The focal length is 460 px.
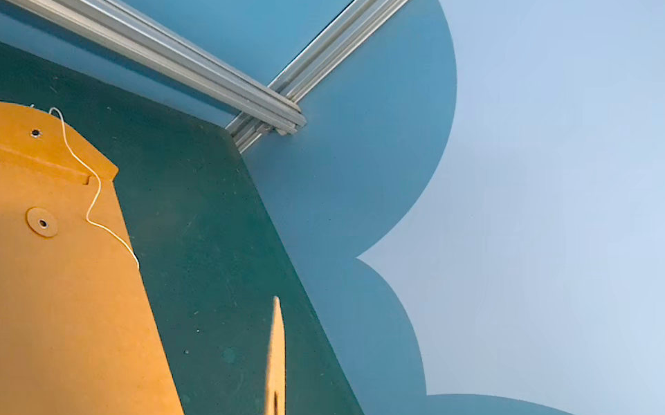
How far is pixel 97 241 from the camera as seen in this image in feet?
1.20

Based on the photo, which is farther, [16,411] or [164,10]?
[164,10]

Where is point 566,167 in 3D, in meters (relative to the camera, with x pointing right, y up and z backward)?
(0.264, 0.034, -0.601)

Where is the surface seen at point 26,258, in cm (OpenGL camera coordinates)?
(-21.6, -3.2, -30.1)

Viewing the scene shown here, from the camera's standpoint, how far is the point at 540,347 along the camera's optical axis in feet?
1.94

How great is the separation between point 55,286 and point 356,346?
0.46m

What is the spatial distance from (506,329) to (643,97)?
0.27 metres

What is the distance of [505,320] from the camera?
0.61 meters

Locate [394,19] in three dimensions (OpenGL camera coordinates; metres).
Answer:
(0.074, 0.219, -0.687)

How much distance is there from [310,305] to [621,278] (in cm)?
36.5

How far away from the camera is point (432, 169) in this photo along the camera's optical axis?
65.4cm

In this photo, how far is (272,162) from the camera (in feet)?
2.44

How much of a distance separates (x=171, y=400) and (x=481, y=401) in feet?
1.41

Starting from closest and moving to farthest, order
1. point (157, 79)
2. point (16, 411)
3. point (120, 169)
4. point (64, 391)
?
point (16, 411) → point (64, 391) → point (120, 169) → point (157, 79)

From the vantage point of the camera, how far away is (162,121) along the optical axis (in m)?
0.56

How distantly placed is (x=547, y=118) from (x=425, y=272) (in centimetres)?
21.5

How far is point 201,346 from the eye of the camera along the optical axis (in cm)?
40.6

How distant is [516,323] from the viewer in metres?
0.60

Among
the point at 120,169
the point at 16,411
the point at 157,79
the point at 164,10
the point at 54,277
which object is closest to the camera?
the point at 16,411

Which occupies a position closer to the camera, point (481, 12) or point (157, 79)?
point (157, 79)

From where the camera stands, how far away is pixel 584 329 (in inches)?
22.71

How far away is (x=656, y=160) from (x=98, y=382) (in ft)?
1.95

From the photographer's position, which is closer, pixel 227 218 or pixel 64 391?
pixel 64 391
